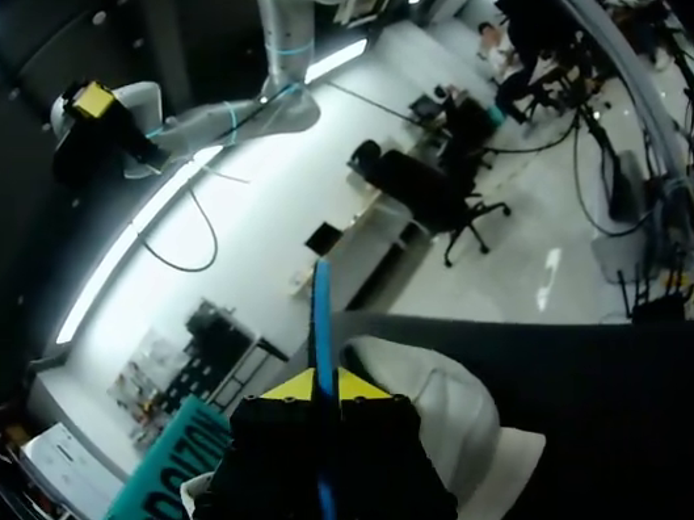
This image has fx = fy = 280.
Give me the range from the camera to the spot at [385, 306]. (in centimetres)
approximately 259.0 centimetres
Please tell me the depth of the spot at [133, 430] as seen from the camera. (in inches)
approximately 82.9 inches
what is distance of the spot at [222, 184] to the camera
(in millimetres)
approximately 2928 millimetres
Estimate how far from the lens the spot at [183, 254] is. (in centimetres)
approximately 267.2 centimetres
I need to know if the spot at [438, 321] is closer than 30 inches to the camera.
yes
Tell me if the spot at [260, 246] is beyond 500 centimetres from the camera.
no
